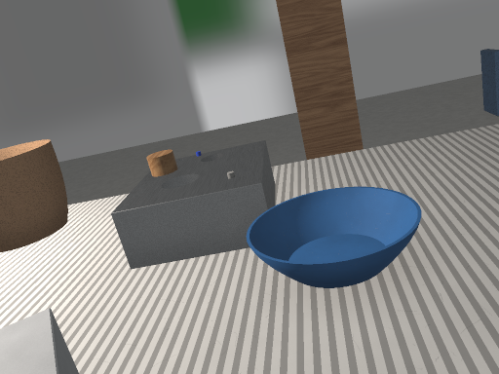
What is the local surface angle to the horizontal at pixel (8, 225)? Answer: 78 deg
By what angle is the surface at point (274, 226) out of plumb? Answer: 34 deg
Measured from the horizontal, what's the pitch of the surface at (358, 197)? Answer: 60 deg
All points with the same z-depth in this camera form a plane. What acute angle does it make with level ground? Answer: 72 deg
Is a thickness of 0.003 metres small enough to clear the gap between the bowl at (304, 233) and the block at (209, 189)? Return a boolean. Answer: true
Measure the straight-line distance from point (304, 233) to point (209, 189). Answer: 0.114 metres
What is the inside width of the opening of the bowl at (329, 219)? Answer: 0.152 metres
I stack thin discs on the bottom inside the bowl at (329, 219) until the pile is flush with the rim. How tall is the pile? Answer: 0.040 metres
